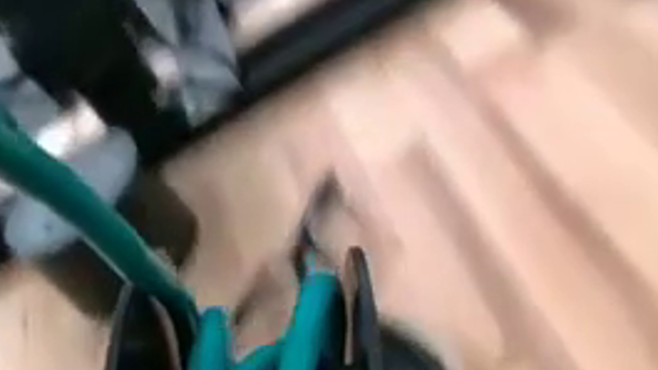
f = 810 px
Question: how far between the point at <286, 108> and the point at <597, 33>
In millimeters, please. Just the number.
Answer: 226

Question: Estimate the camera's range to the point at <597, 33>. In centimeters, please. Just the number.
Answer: 49.8

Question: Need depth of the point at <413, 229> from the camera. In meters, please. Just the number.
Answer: 0.451

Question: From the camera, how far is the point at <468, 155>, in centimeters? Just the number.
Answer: 47.5

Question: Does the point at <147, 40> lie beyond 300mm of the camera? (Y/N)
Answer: Y

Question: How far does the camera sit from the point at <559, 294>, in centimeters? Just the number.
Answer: 37.5

